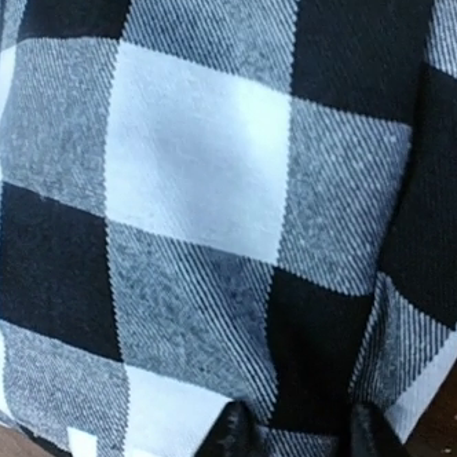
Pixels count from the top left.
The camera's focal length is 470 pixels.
[request] Sideways distance, fingertips to the black-and-white checked shirt seen at x=201, y=106 (cm)? A rough figure will do. Answer in JSON. Count right as positive.
[reply] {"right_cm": -2}
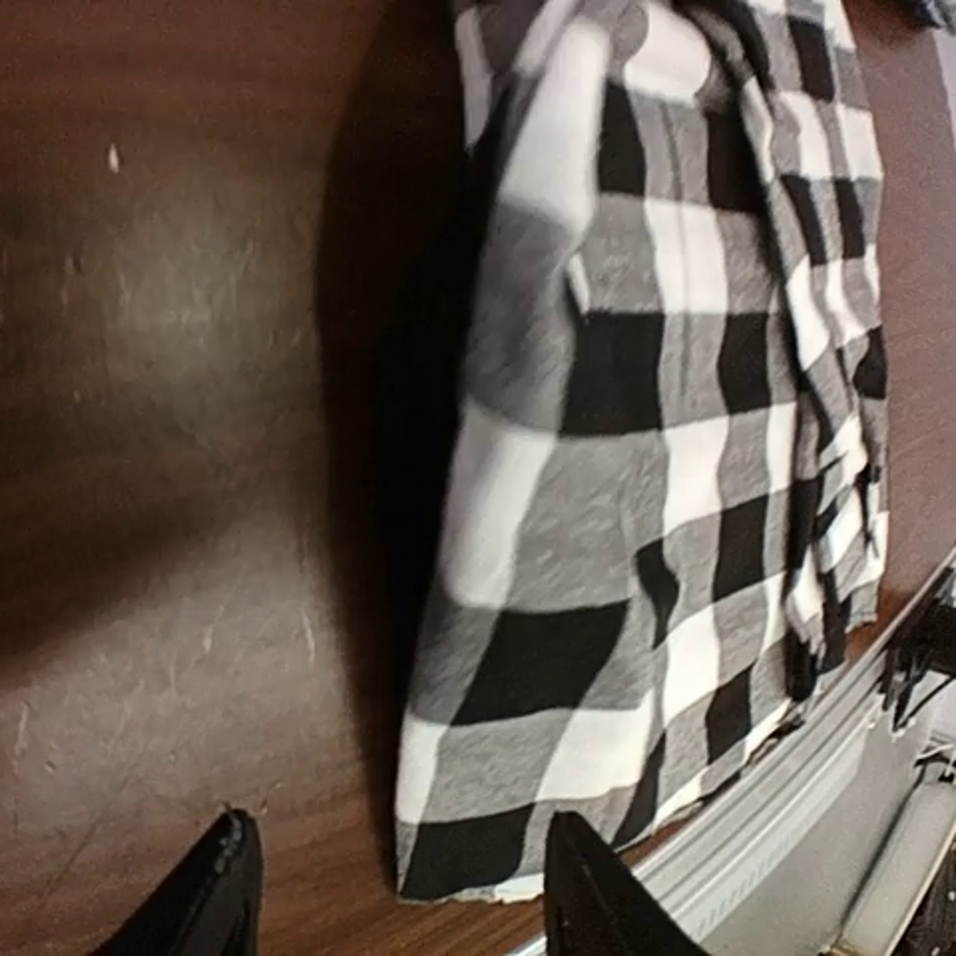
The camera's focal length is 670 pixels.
[request] Sideways distance, fingertips to the cloth seen at x=664, y=526 (cm)? A rough figure will do. Answer in JSON. Positive means right.
[reply] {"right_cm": 9}
